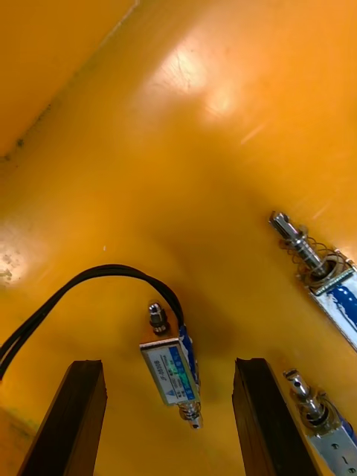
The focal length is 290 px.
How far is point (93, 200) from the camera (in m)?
0.094
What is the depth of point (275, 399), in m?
0.082
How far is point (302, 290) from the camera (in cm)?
10.2
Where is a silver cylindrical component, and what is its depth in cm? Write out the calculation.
Pixel: (297, 240)
Endpoints: (272, 213), (327, 270)
Size in pixels = √((327 − 272)² + (270 − 213)²) = 79 px
Actual size ≈ 2.4 cm
Distance from the camera = focal length × actual size ÷ size in pixels = 290 × 2.4 ÷ 79 = 8.8 cm
